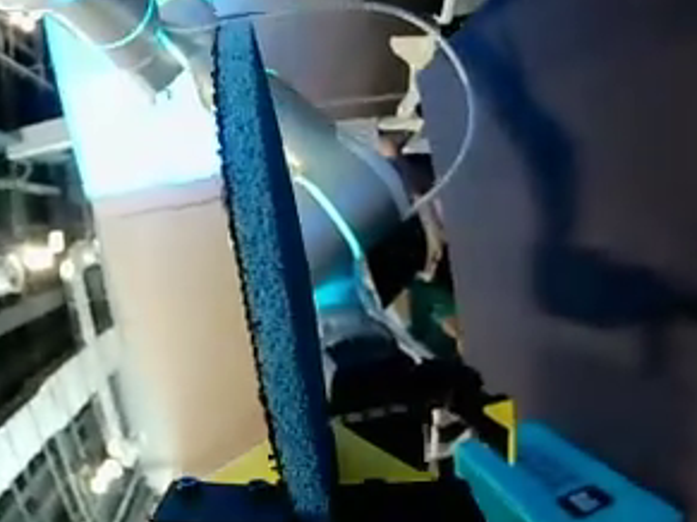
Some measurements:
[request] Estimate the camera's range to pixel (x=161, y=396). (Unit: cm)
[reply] 241.8 centimetres
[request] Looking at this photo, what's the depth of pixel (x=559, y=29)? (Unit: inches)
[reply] 20.0 inches
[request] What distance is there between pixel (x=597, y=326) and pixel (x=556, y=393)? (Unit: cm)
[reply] 16.0 centimetres
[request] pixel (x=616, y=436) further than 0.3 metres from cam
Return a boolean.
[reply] True
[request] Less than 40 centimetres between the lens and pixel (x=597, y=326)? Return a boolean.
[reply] False
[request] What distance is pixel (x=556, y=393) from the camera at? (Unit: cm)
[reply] 67.3 centimetres
